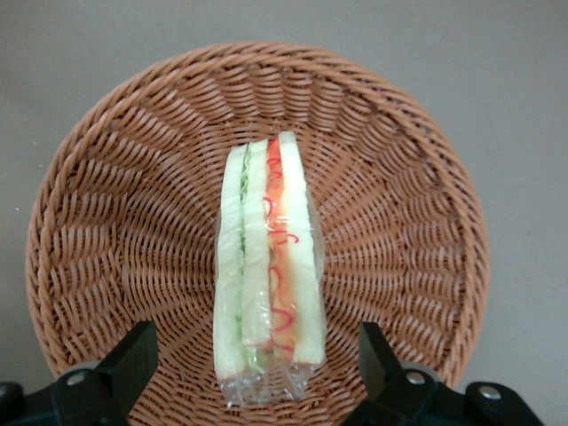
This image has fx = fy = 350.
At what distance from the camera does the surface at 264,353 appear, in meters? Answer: around 0.149 meters
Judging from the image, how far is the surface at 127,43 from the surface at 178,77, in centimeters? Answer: around 8.7 centimeters
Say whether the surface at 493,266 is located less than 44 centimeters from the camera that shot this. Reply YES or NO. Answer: YES
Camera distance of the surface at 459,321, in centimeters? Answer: around 22.1 centimeters
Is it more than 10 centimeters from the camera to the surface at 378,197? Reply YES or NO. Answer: YES
